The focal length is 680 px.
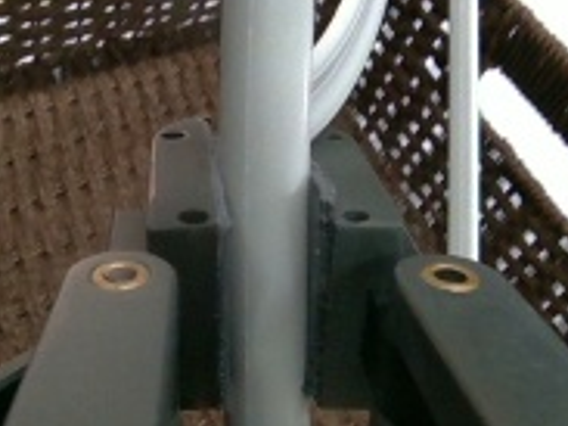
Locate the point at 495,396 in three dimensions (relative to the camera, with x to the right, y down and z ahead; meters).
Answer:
(0.019, 0.017, 0.063)

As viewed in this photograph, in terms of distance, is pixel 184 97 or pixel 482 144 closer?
pixel 482 144

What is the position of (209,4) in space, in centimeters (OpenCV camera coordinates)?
(-4.2, -11.4, 37.4)

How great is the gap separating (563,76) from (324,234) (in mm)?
196

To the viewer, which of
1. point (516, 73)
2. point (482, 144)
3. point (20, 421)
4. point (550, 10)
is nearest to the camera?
point (20, 421)

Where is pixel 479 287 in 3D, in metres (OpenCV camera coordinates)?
(0.022, 0.009, 0.081)

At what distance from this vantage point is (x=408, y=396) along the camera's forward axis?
3.25 inches

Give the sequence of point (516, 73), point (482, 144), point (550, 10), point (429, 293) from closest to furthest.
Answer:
point (429, 293), point (516, 73), point (482, 144), point (550, 10)

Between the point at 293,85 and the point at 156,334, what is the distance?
42mm

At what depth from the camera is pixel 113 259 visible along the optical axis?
8.1cm

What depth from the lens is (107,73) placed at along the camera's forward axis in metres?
0.349

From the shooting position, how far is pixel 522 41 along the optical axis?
0.266 meters

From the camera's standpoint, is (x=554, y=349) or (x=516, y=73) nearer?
(x=554, y=349)

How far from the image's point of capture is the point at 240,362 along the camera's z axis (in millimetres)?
94

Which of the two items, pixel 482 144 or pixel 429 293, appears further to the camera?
pixel 482 144

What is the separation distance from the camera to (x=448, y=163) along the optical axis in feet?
1.043

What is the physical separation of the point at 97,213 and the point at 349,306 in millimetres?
231

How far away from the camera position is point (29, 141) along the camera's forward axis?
1.033 feet

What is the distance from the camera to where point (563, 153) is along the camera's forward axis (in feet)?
1.289

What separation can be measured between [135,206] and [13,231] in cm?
5.5

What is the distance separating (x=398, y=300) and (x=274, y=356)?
2.2cm

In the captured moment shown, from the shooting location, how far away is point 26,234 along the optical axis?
0.943ft
